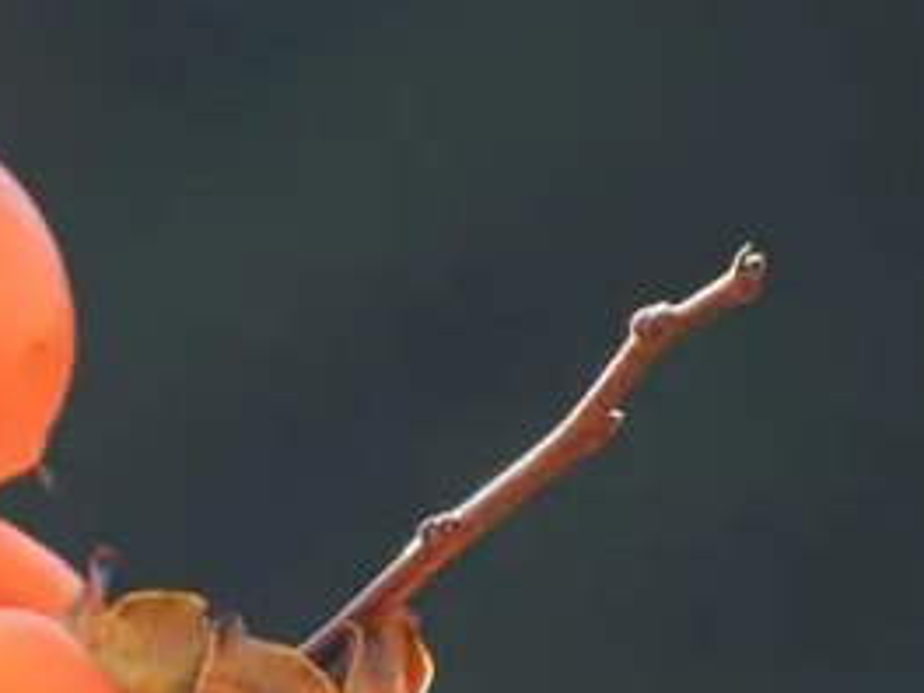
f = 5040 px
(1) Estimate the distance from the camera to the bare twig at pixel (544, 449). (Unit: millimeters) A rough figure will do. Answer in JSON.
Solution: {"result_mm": 676}
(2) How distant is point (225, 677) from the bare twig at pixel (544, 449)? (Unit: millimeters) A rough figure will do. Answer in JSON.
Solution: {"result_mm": 53}
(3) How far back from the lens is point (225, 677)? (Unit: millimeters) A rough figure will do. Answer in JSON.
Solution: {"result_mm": 680}
